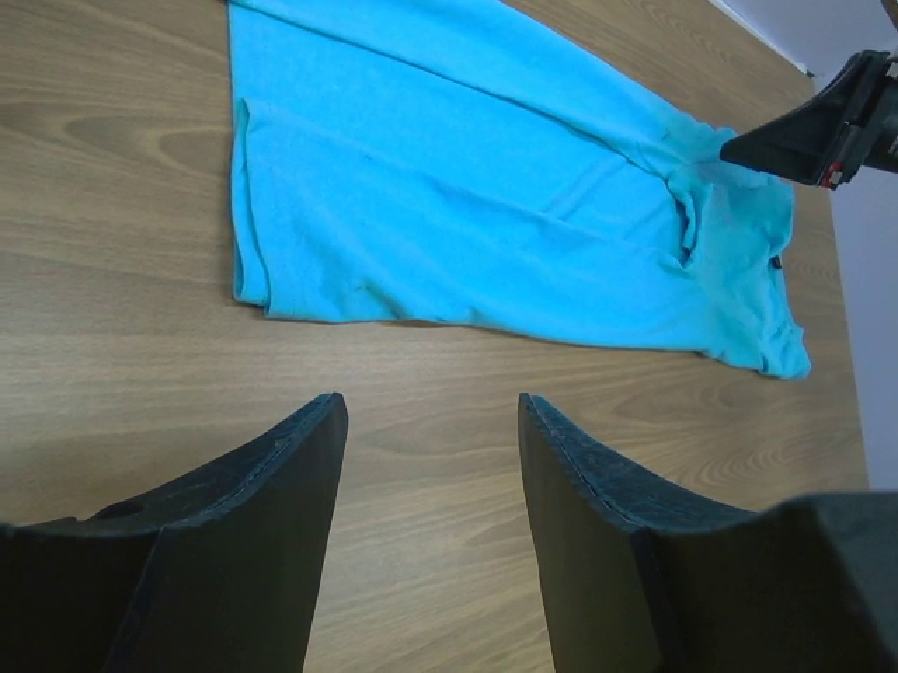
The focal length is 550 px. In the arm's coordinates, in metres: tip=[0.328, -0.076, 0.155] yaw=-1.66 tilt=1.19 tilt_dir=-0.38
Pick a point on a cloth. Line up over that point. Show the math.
Cloth: pixel (444, 164)
Where the gripper would land: (267, 429)
Gap right in the image ≈ 0.099 m
Gap up in the image ≈ 0.170 m
Image right, in the arm's axes = (cos(yaw), sin(yaw)) = (cos(-1.66), sin(-1.66)) = (-0.089, -0.996)
Image up, in the arm's axes = (-sin(yaw), cos(yaw)) = (0.996, -0.089)
Move = gap right · image right + gap up · image up = 0.099 · (-0.089, -0.996) + 0.170 · (0.996, -0.089) = (0.161, -0.114) m
New position = tip + move = (0.328, -0.076) + (0.161, -0.114) = (0.489, -0.190) m
Length of the move = √(0.161² + (-0.114)²) = 0.197 m
Lined up before moving (within 0.02 m)? 0.197 ≥ 0.02, so no
